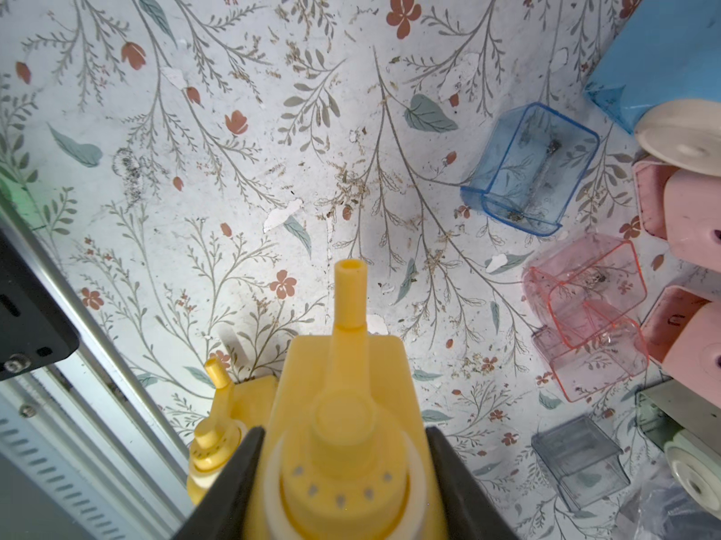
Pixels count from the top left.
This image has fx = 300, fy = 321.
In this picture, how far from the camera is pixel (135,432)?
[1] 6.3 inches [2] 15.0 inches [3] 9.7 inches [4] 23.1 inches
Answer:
[3] 9.7 inches
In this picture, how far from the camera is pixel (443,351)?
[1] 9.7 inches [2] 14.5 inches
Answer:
[1] 9.7 inches
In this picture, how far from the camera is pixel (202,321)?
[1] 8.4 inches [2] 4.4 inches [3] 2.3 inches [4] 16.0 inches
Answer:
[1] 8.4 inches
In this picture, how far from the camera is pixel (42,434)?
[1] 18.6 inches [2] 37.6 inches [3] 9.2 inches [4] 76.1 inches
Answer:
[3] 9.2 inches
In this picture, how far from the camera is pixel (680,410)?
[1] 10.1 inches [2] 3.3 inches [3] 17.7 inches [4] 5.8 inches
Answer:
[1] 10.1 inches
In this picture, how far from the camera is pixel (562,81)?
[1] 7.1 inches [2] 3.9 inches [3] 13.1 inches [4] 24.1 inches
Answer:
[1] 7.1 inches
